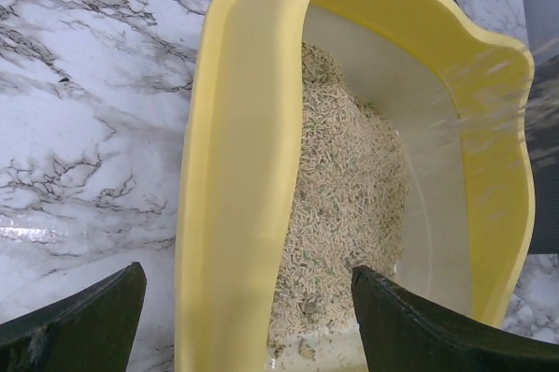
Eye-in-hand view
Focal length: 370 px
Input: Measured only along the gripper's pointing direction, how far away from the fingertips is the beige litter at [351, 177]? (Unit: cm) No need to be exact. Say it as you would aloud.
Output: Nineteen centimetres.
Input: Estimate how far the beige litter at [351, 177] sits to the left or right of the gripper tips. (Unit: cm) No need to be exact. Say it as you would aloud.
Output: Right nine centimetres.
